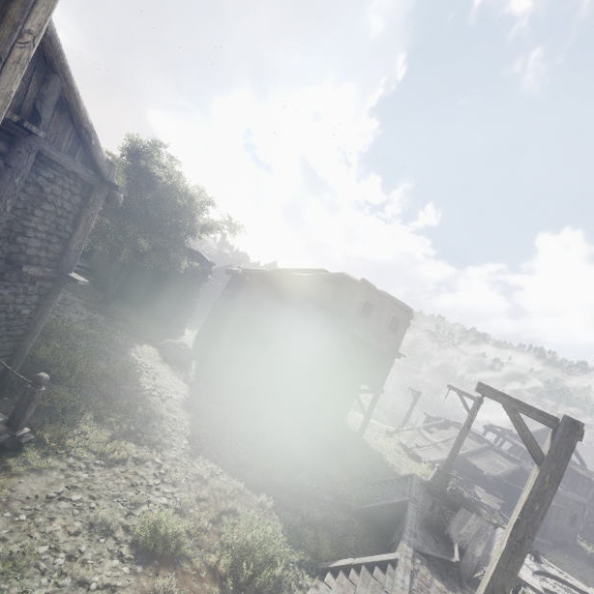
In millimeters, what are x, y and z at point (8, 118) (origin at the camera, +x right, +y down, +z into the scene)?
(-5471, -3378, 5974)

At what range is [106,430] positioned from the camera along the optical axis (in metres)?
9.45

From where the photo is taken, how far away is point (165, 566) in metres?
6.30

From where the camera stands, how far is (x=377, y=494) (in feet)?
43.8

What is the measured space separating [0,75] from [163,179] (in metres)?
14.7

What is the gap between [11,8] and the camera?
3.87 metres

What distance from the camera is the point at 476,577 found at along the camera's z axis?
8193 millimetres

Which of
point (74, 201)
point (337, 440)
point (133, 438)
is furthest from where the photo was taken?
point (337, 440)

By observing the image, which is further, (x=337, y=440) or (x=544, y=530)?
(x=544, y=530)

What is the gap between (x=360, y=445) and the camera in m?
20.7

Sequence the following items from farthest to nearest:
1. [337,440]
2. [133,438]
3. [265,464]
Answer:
[337,440] > [265,464] > [133,438]

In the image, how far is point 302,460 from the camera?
14271 millimetres

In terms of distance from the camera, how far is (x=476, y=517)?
10591 mm

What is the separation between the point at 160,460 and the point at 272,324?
12.8 meters

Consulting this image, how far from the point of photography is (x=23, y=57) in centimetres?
407

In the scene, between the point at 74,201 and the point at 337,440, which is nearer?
the point at 74,201

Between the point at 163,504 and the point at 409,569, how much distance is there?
20.4ft

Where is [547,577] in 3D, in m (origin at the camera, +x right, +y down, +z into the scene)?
(7.81, 8.75, 9.47)

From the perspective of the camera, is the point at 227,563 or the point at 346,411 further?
the point at 346,411

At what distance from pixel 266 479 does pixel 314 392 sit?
946 cm

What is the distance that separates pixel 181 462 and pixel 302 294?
1173 cm

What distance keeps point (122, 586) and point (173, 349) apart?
1280cm

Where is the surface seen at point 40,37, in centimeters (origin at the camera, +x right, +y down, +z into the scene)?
(-338, -342, 416)
